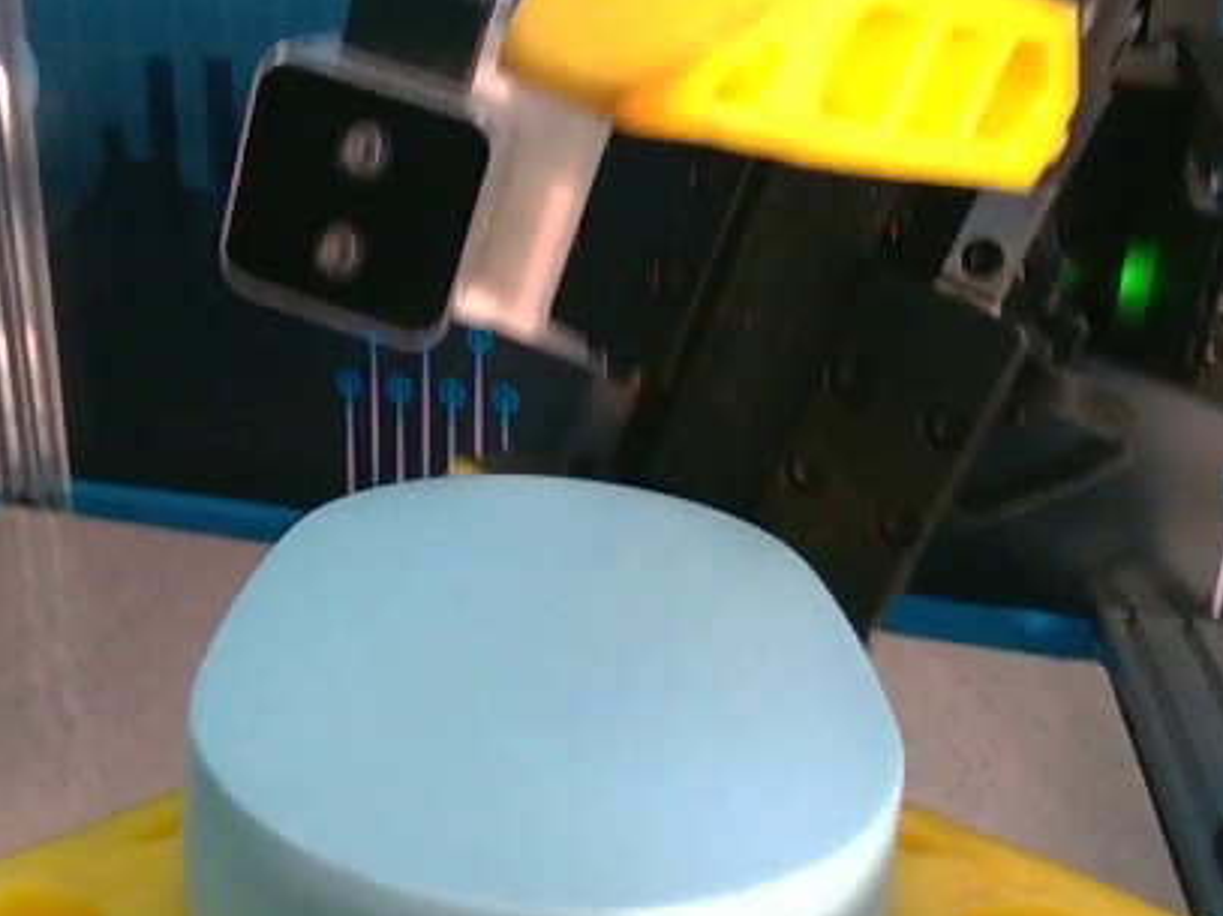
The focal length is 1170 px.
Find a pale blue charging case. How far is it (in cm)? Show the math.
Location: (542, 794)
Edges: (187, 812), (896, 812)
Size in the image = 896 - 187 = 709 px
Real size: about 3.6 cm
Distance from the camera = focal length * real size / size in the image = 1170 * 3.6 / 709 = 5.9 cm
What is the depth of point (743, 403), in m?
0.176
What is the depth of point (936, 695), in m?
0.582
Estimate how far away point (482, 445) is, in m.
0.770
